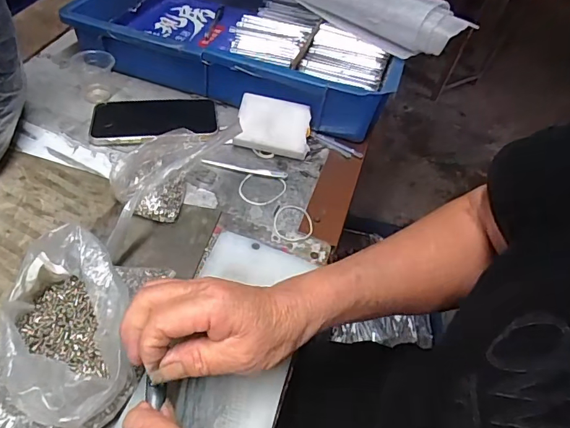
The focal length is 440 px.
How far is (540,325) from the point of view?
9.10 inches

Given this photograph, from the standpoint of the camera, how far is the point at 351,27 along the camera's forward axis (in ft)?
1.757

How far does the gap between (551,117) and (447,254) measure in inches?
67.50

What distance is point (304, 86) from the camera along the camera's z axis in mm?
473

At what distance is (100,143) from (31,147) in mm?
72

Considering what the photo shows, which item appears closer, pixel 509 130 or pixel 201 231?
pixel 201 231

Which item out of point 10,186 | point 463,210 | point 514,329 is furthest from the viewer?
point 10,186

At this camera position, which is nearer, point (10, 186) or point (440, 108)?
point (10, 186)

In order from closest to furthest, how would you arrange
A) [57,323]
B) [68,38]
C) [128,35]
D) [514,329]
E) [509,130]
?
[514,329] → [57,323] → [128,35] → [68,38] → [509,130]

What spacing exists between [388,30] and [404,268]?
30.4cm

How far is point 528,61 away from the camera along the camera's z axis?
180.0 centimetres

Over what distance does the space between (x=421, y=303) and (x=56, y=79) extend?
50.0 centimetres

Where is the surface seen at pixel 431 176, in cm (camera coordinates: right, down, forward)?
(45.8, -12.8, 146.9)

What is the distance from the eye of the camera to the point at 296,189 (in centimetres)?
46.5

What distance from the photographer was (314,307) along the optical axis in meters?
0.308

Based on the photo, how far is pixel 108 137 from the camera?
0.463 meters

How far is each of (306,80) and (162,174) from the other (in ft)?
0.671

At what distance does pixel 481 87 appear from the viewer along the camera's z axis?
1.729 metres

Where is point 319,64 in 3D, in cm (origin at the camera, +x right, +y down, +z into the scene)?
(3.9, -18.0, 51.4)

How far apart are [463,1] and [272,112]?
127.8 cm

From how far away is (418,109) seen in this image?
65.46 inches

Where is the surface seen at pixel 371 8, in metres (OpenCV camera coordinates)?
(0.100, -0.241, 0.505)
